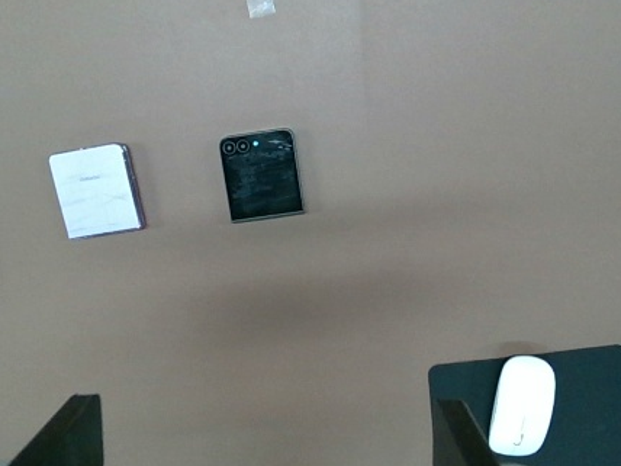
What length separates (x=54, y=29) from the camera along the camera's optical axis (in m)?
0.513

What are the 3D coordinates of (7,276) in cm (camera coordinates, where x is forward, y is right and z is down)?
(57.1, -30.8, 4.4)

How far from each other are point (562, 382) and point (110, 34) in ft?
1.868

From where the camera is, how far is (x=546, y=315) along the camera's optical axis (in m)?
0.579

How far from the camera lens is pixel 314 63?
52.1 cm

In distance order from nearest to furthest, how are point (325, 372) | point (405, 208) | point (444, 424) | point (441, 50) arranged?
point (444, 424), point (441, 50), point (405, 208), point (325, 372)

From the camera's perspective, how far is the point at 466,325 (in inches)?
22.88

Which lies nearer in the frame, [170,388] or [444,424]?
[444,424]

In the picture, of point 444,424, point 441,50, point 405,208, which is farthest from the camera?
point 405,208

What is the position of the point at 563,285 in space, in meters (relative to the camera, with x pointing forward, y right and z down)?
(0.571, 0.255, 0.052)

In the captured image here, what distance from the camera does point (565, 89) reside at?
526 mm

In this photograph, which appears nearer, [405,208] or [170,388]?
[405,208]

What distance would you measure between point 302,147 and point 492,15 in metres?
0.215

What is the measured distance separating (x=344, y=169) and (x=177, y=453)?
1.161 ft

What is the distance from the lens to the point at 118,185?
53.4 centimetres

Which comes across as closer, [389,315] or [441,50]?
[441,50]

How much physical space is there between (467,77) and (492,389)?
31.9cm

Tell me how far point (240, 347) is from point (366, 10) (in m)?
0.355

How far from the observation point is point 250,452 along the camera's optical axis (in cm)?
61.5

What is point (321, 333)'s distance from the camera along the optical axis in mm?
584

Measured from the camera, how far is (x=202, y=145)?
1.772 feet

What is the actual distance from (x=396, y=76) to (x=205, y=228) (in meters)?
0.237

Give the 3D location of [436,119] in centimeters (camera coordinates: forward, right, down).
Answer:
(53.3, 12.0, -10.8)
